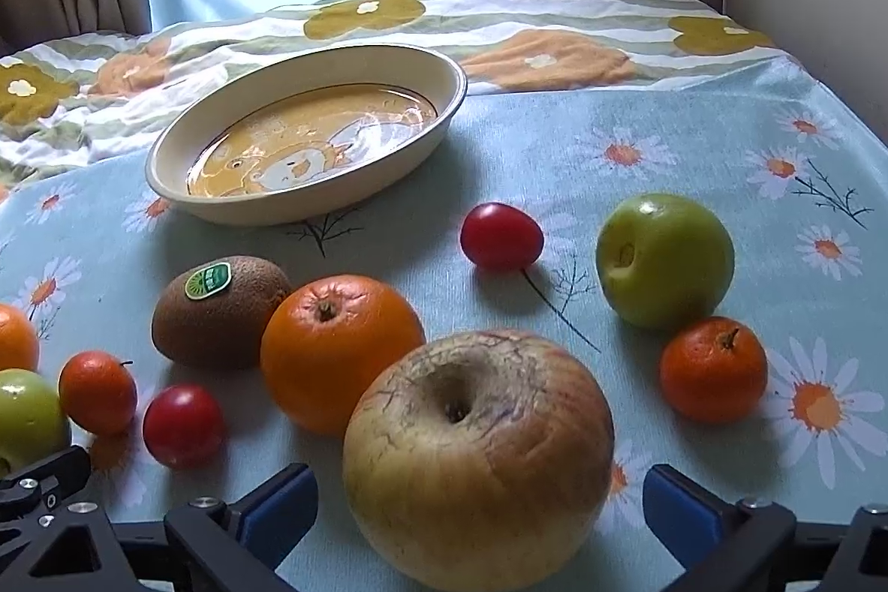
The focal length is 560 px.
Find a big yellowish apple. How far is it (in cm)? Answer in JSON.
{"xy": [478, 458], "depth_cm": 12.1}
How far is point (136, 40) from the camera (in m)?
1.181
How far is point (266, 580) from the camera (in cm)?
6.8
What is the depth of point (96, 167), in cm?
37.3
